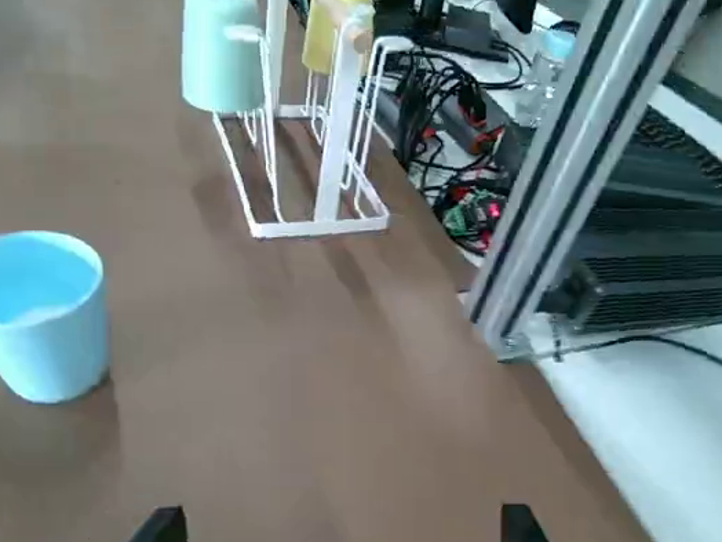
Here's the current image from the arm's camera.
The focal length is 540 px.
In the wrist camera image, the vertical offset of the light-blue cylindrical cup seen at 22,291 from the gripper's pointing line is 5.3 cm up.
Lining my fingers up with the light-blue cylindrical cup seen at 22,291 takes a sideways move of 21.0 cm to the left.
The remaining forward travel before the fingers are even with the light-blue cylindrical cup seen at 22,291 is 17.5 cm.
